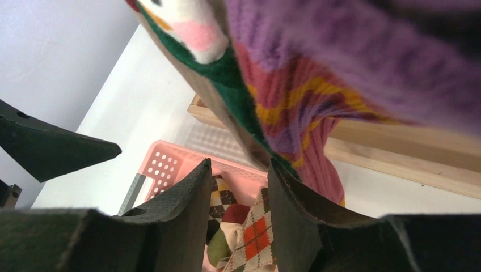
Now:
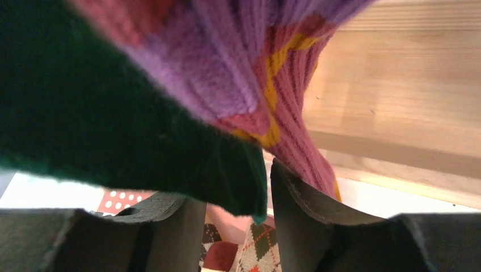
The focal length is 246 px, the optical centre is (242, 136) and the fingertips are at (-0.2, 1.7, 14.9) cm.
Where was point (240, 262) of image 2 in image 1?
[252, 213]
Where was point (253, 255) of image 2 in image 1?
[261, 209]
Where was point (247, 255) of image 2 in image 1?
[257, 209]
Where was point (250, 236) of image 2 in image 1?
[260, 196]
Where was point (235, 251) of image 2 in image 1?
[247, 211]
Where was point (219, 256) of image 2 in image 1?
[235, 213]
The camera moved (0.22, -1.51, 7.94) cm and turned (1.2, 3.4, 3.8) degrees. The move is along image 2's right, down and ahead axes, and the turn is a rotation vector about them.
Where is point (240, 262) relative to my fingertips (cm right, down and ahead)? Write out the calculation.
Same point in image 1: (252, 213)
Lens distortion: small
With the camera's turn undone = (252, 213) rotated by (-1.2, -3.4, -3.8) degrees = (243, 218)
Disparity in y = 218 - 262 = -44 px
Pixels from centre = 218 - 136 = 82 px
Depth = (focal length · move down - pixels from centre · move ahead) / disparity = (246 · (-1.51) - 82 · 7.94) / (-44) = (-371.46 - 651.08) / (-44) = -1022.54 / (-44) = 23.2 cm
Right of the camera = (x - centre x) · depth / focal length = (240 - 242) · 23.2 / 246 = -0.2 cm
Down from the camera = (y - centre y) · depth / focal length = (262 - 136) · 23.2 / 246 = 11.9 cm
Offset = (right, down, depth) - fingertips = (-0.2, 11.9, 23.2) - (-0.2, 1.7, 14.9) = (0.0, 10.2, 8.3) cm
Between the fingers? no
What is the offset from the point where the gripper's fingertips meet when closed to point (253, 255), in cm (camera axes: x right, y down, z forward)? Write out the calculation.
Same point in image 1: (261, 209)
Lens distortion: small
With the camera's turn undone = (261, 209) rotated by (-1.2, -3.4, -3.8) degrees = (251, 213)
Disparity in y = 213 - 255 = -42 px
Pixels from centre = 213 - 136 = 77 px
Depth = (focal length · move down - pixels from centre · move ahead) / disparity = (246 · (-1.51) - 77 · 7.94) / (-42) = (-371.46 - 611.38) / (-42) = -982.84 / (-42) = 23.4 cm
Right of the camera ≈ 1.0 cm
Down from the camera ≈ 11.5 cm
Offset = (right, down, depth) - fingertips = (1.0, 11.5, 23.4) - (-0.2, 1.7, 14.9) = (1.2, 9.8, 8.5) cm
Between the fingers? no
